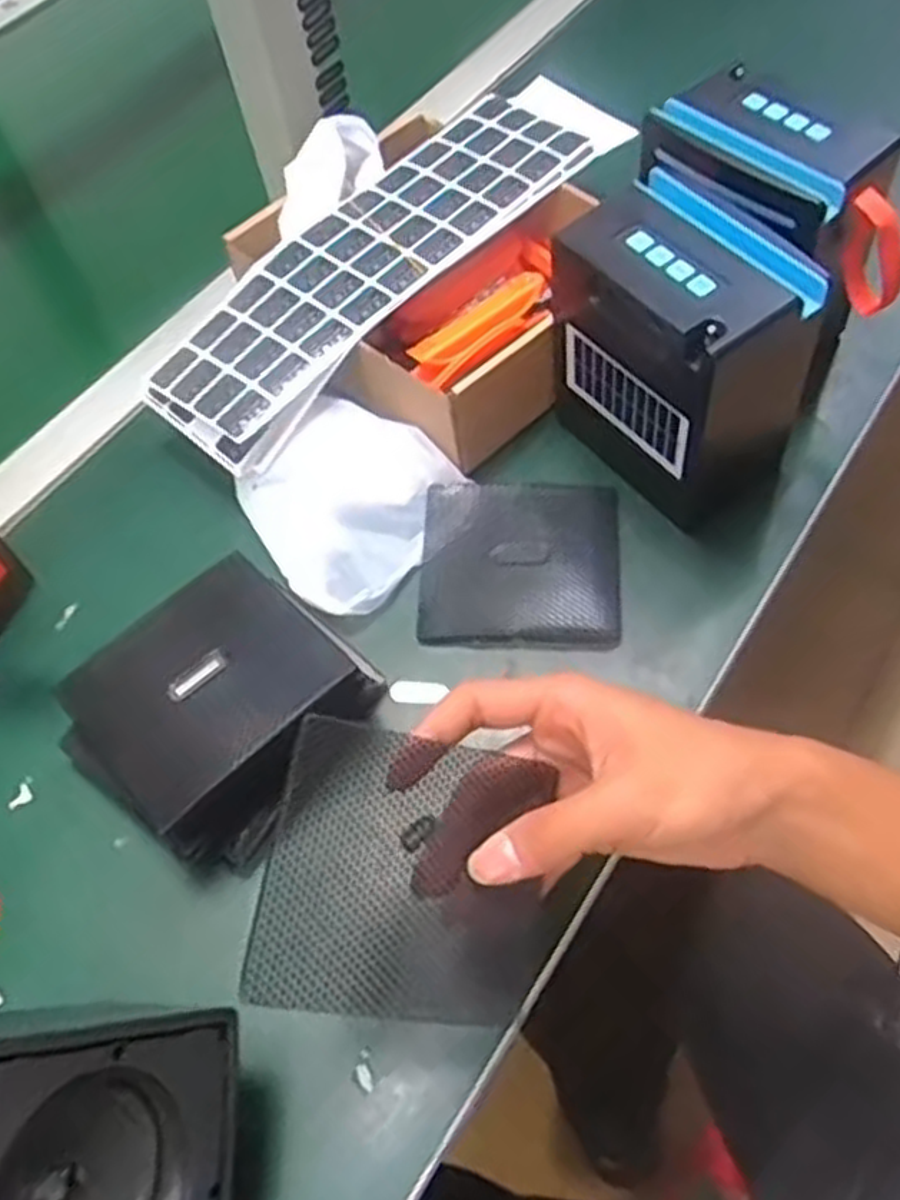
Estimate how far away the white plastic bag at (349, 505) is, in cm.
53.3
